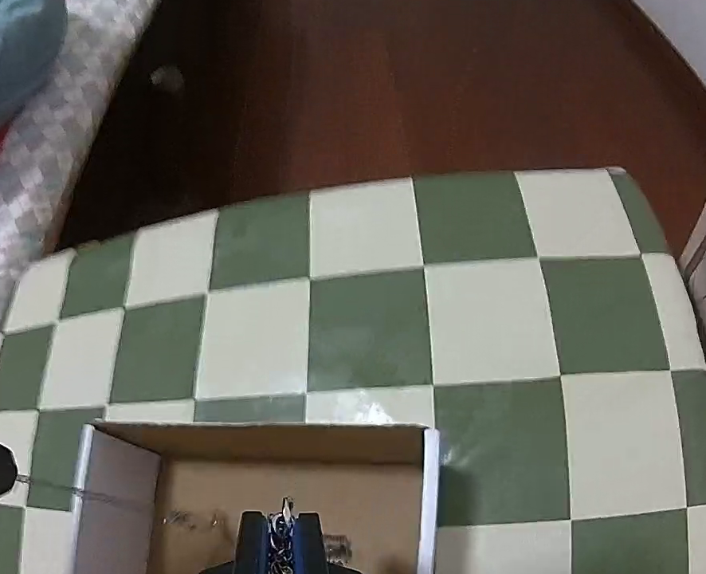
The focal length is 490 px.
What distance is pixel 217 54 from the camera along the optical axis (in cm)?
137.7

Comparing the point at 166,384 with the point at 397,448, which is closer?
the point at 397,448

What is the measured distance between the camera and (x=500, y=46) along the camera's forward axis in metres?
1.143

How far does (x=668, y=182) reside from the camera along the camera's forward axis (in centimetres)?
86.4

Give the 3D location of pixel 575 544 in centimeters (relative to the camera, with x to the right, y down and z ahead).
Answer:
(12.5, 12.7, 21.7)

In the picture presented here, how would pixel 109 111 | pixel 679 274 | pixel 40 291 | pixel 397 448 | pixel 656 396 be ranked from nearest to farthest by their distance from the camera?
pixel 397 448 < pixel 656 396 < pixel 679 274 < pixel 40 291 < pixel 109 111

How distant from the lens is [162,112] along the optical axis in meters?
1.279

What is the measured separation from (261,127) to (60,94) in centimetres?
57.8

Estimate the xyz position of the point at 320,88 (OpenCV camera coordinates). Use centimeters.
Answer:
(-6.4, -50.3, 116.9)

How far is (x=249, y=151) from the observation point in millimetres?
1100

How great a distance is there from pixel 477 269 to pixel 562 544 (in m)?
0.173

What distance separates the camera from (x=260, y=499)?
259 millimetres

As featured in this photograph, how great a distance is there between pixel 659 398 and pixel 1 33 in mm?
713

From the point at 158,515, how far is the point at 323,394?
130 mm

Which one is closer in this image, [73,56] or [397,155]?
[73,56]

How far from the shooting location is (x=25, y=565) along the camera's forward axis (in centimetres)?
26.1

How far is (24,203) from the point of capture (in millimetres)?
493

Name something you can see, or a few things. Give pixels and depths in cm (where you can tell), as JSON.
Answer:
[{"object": "green-and-white checked table", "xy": [506, 340], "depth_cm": 28.3}, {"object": "cardboard box", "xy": [115, 523], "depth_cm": 23.0}, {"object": "silver chain bracelet", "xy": [283, 547]}]
